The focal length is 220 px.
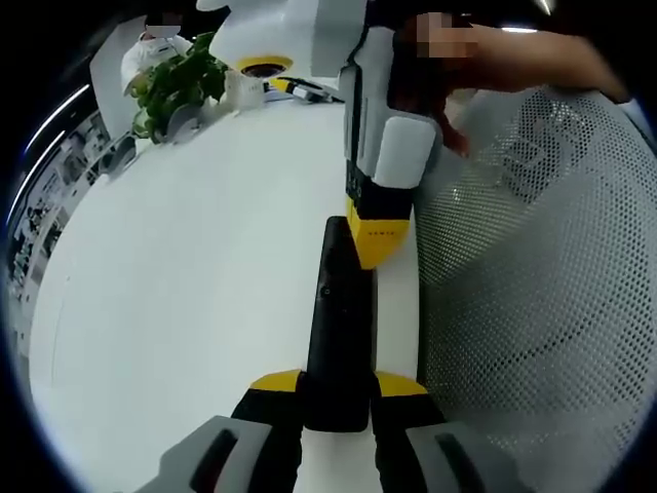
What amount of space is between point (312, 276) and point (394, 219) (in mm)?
79

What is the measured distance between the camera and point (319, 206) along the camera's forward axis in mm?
196

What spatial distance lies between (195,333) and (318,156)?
23.4 cm

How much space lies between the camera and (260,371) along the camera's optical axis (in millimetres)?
120

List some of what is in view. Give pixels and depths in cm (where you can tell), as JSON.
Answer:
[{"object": "black remote control", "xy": [337, 328], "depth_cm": 11.1}, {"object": "potted plant", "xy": [181, 86]}]

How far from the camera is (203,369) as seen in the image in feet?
0.384

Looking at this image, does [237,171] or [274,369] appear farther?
[237,171]

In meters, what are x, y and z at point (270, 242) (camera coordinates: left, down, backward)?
(0.058, -0.017, -0.174)

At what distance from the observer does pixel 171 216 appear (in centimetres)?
20.1

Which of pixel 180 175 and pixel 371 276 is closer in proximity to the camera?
pixel 371 276

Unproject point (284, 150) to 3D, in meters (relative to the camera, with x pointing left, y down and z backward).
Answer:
(0.075, -0.154, -0.260)

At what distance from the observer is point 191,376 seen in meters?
0.113

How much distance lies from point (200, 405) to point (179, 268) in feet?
0.402

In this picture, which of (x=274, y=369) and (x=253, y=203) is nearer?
(x=274, y=369)

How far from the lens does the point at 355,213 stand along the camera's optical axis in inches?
4.14

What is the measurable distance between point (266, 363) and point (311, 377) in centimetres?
4.3

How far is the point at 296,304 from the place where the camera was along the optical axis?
5.74 inches

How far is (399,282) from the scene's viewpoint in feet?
0.505
